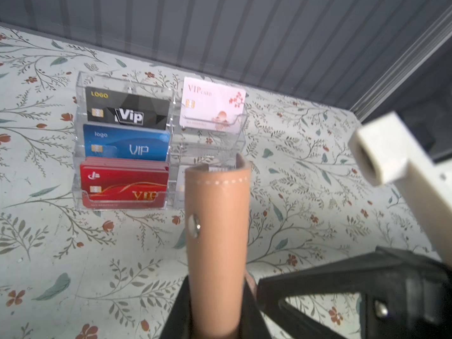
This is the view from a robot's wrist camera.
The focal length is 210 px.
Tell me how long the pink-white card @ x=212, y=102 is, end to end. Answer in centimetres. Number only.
8.5

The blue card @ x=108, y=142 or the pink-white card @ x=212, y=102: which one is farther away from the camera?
pink-white card

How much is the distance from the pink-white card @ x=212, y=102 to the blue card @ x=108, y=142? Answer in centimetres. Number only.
13.2

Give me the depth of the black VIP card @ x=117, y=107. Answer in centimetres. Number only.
23.7

